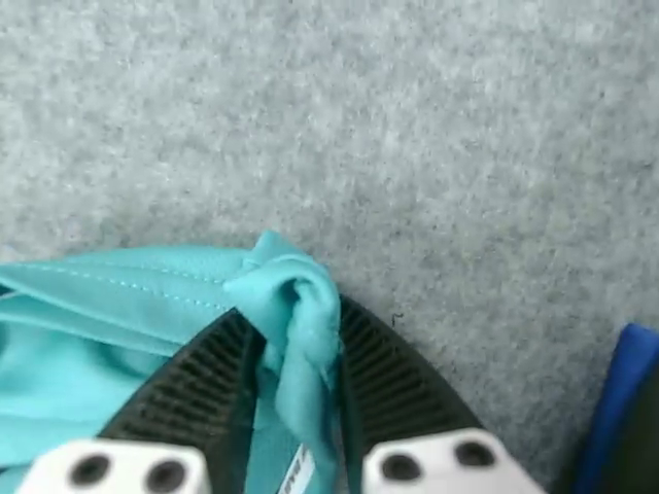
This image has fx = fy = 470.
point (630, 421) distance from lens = 12 centimetres
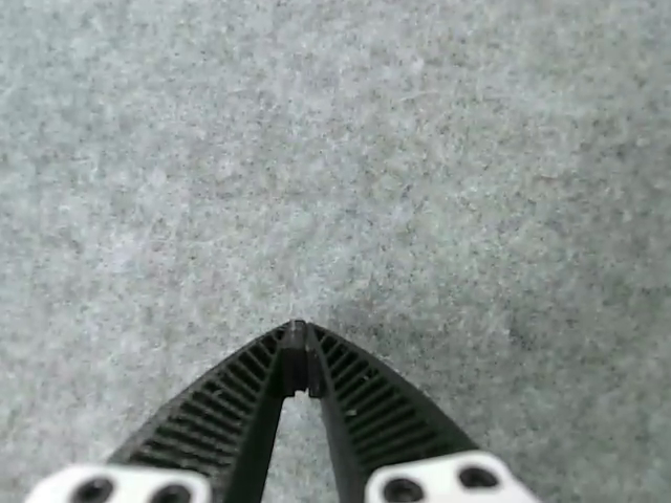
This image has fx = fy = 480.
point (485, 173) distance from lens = 13 centimetres
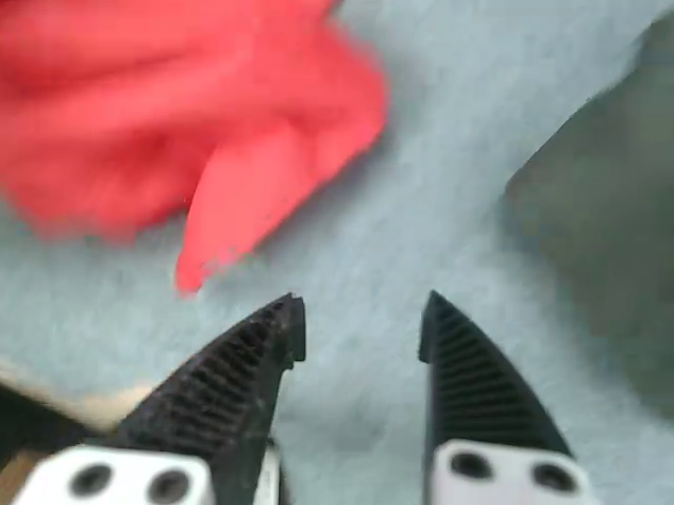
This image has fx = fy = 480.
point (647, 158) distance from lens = 21 centimetres
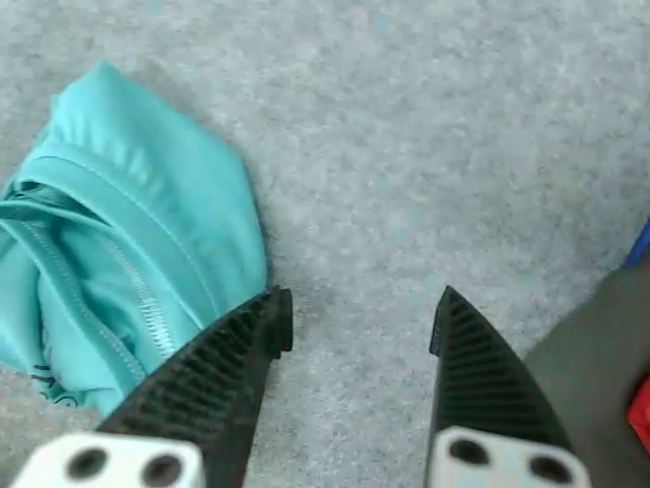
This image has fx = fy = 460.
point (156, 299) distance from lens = 21 centimetres
